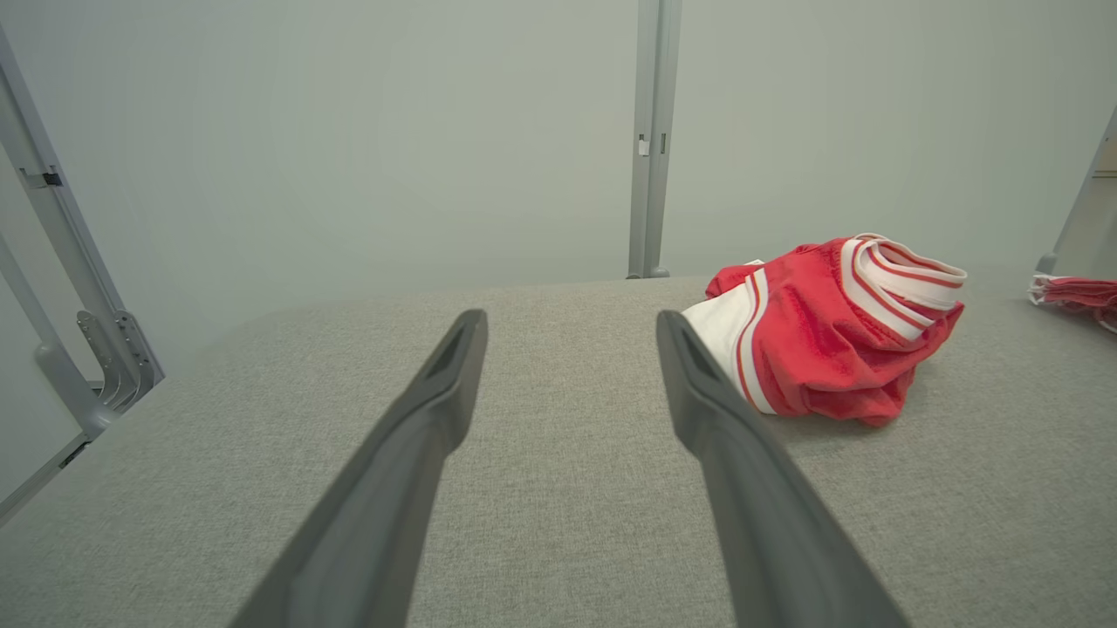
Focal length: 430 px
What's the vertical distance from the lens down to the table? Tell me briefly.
It's 224 millimetres up.
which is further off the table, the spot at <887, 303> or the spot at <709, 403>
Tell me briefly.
The spot at <709, 403> is higher.
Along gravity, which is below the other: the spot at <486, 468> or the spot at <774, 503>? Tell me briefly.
It's the spot at <486, 468>.
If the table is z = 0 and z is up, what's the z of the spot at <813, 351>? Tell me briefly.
Its height is 61 millimetres.
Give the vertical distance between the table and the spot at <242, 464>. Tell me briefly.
It's 0 millimetres up.
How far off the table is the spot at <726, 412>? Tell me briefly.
It's 167 millimetres up.
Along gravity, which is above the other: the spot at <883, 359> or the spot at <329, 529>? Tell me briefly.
It's the spot at <329, 529>.
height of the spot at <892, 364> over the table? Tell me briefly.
It's 46 millimetres up.
